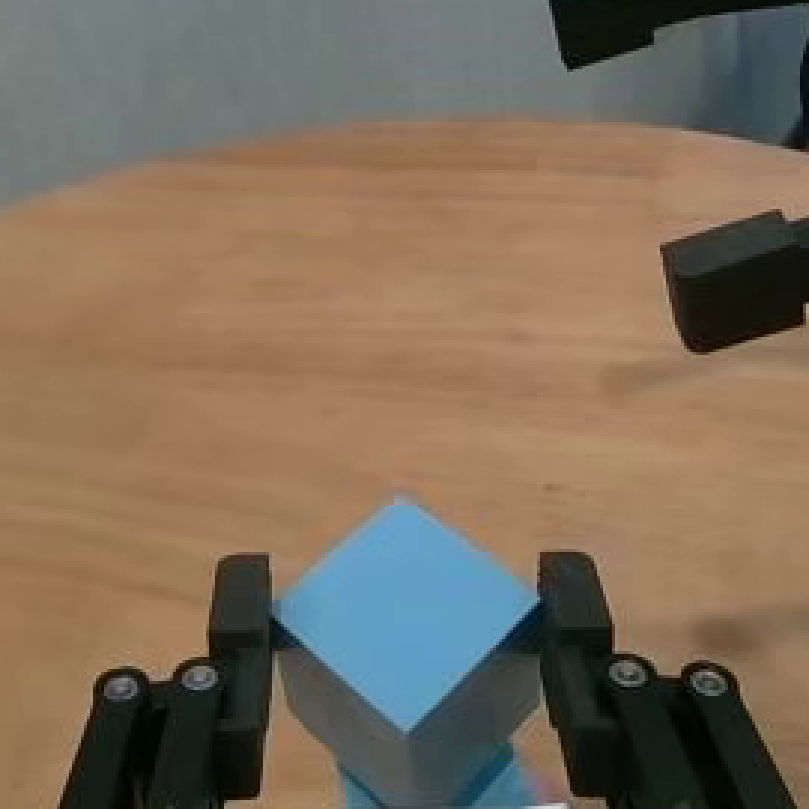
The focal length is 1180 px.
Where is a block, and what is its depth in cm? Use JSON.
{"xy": [410, 631], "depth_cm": 16.0}
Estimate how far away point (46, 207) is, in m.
0.47
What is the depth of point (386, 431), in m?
0.34
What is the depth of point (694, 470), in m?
0.31
